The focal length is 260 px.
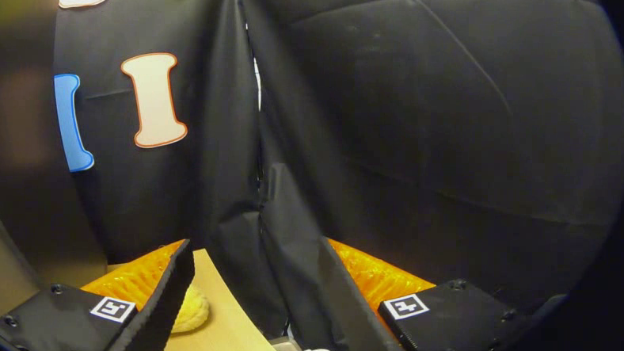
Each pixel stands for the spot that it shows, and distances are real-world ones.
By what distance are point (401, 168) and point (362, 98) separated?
0.174 metres

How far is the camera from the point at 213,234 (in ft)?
2.851

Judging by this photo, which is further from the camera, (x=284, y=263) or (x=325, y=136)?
(x=284, y=263)

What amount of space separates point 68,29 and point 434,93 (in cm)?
88.9

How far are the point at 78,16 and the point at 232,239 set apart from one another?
3.294 feet

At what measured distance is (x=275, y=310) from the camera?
0.948 meters

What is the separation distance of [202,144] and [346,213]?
1.651 feet

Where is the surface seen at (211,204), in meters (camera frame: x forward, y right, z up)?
(0.821, -0.341, -0.120)

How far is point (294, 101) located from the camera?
64.7 centimetres

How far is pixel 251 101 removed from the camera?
0.760 m

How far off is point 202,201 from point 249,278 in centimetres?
41.7

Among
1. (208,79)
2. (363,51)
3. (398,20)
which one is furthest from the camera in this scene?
(208,79)

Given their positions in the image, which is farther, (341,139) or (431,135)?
(341,139)

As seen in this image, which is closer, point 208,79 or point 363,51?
point 363,51

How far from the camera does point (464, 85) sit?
31.5 cm

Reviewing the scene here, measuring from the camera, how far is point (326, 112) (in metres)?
0.583

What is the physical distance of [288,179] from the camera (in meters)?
0.825

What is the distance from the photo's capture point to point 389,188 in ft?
1.681

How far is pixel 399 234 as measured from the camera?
0.522 metres

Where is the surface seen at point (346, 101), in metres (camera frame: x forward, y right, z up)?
(0.521, 0.079, 0.175)

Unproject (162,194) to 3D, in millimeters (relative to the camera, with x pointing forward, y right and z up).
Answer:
(690, -456, -82)

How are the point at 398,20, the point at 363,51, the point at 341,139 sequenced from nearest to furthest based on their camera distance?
the point at 398,20
the point at 363,51
the point at 341,139

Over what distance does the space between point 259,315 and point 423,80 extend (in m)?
1.145
